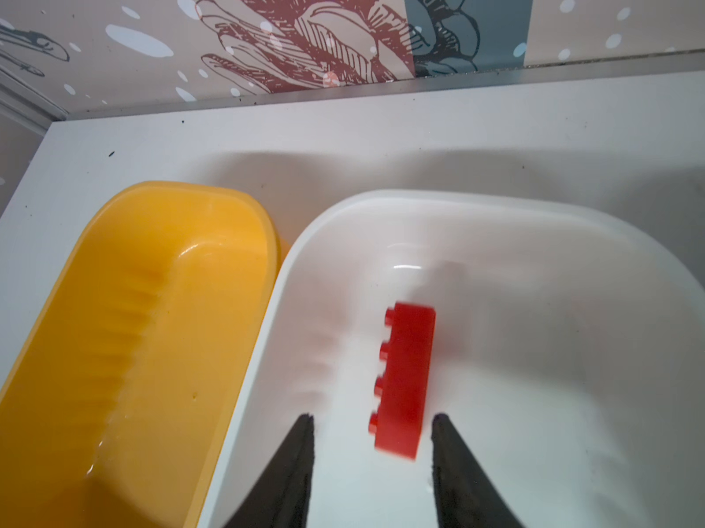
In this image, the depth of point [181, 490] is roughly 20.2 cm.
In this image, the depth of point [666, 51] is roughly 18.7 cm.
In this image, the depth of point [370, 502] is roughly 15.9 cm.
In this image, the depth of point [35, 16] is roughly 32.3 cm.
In this image, the depth of point [139, 425] is roughly 23.0 cm.
